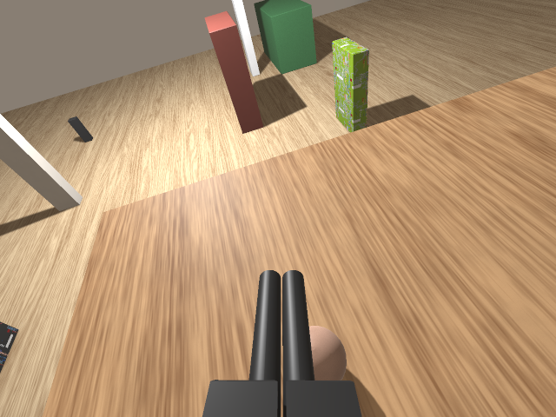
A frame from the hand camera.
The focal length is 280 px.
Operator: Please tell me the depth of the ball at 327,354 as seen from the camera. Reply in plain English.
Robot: Roughly 24.3 centimetres.
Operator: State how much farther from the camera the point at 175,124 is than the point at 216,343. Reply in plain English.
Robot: by 218.9 centimetres
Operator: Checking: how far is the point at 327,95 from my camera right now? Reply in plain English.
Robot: Around 230.5 centimetres.
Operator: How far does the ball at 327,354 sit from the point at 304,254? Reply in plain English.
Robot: The distance is about 15.5 centimetres.
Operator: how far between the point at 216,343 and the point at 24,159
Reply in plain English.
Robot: 199.6 centimetres or so.
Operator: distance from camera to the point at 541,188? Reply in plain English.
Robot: I'd say 37.9 centimetres.
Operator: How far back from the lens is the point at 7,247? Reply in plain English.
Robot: Somewhere near 177.5 centimetres.
